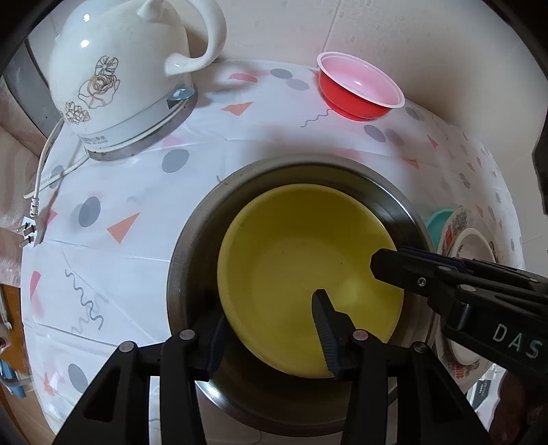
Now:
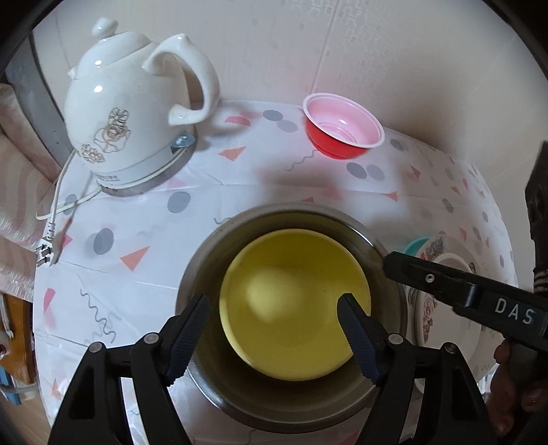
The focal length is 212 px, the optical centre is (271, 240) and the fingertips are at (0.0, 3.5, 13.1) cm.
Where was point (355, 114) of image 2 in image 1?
[371, 76]
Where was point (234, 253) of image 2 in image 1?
[237, 211]
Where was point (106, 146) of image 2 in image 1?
[91, 101]
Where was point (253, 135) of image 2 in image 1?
[261, 92]
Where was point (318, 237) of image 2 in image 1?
[335, 195]
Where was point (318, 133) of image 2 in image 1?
[333, 89]
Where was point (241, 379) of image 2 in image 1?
[250, 373]
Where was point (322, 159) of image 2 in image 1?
[337, 119]
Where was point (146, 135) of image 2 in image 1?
[138, 86]
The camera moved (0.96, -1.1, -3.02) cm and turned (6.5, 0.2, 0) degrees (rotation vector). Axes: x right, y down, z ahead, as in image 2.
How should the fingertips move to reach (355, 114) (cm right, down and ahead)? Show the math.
Match in image 1: (371, 76)
Lens distortion: too large to triangulate
Depth by eye ≈ 23.8 cm
Right of the camera ≈ 11.4 cm
Down from the camera ≈ -17.3 cm
From the fingertips = (right, down, depth) - fingertips = (11.4, -17.3, 23.8) - (0.0, 3.5, 13.1) = (11.4, -20.8, 10.7) cm
Would the fingertips close on that exact spot? no
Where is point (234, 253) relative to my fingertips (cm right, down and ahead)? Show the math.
Match in image 1: (237, 211)
Lens distortion: small
Corrected for the turn = (237, 211) rotated by (-6.5, -0.2, 0) degrees = (237, 235)
Parallax in y = 235 - 253 = -18 px
Pixels from centre = 235 - 240 = -5 px
Depth = (focal length · move down - pixels from centre · move ahead) / parallax = (212 · (-1.1) - (-5) · (-3.02)) / (-18) = (-233.2 - 15.1) / (-18) = -248.3 / (-18) = 13.8 cm
Right of the camera = (x - centre x) · depth / focal length = (234 - 271) · 13.8 / 212 = -2.4 cm
Down from the camera = (y - centre y) · depth / focal length = (253 - 240) · 13.8 / 212 = 0.8 cm
From the fingertips = (right, down, depth) - fingertips = (-2.4, 0.8, 13.8) - (0.0, 3.5, 13.1) = (-2.4, -2.7, 0.7) cm
Would the fingertips close on that exact spot? no
